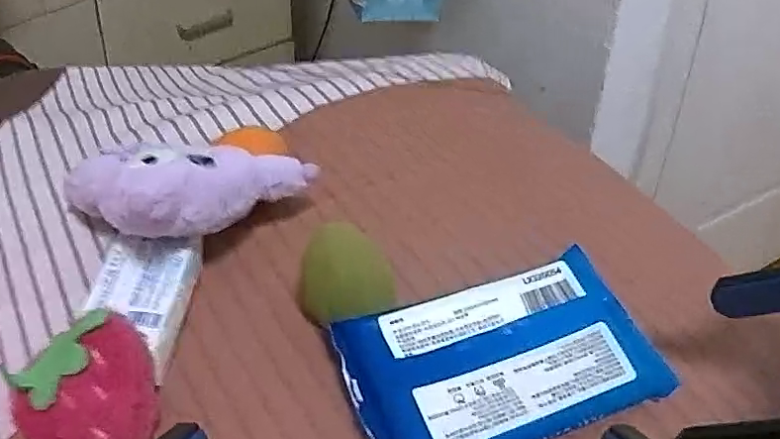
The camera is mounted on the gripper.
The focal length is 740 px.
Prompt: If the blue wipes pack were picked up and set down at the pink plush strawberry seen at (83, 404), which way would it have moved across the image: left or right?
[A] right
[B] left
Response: [B]

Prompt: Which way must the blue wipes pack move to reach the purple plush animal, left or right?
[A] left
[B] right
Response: [A]

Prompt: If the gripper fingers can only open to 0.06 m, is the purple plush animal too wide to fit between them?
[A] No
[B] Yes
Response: [A]

